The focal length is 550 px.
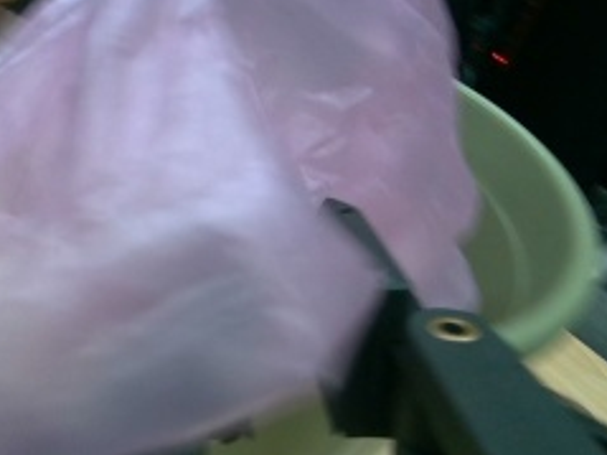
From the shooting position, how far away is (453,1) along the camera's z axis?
1517mm

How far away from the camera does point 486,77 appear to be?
6.609 feet

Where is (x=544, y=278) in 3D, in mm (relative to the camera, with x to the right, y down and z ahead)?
(84, 17, 209)

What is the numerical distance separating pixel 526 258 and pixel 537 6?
1910 mm

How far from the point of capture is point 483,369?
0.07 metres

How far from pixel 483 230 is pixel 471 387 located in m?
0.21

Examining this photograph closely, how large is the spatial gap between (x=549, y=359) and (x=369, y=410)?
0.41 m

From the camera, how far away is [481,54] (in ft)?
6.37

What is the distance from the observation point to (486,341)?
0.07 m

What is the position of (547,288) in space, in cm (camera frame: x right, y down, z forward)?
(7.9, 2.0, 19.6)

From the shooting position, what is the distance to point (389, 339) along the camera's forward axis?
0.261ft

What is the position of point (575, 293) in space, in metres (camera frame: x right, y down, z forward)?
(0.079, 0.019, 0.176)

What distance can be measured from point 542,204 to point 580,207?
0.055 feet

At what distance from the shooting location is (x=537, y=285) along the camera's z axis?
0.700 feet

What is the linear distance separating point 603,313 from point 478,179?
1.52 meters

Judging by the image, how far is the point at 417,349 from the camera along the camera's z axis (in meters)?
0.07

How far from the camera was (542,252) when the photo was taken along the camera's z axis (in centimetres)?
22.1

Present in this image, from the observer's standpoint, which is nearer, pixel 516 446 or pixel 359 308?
pixel 516 446
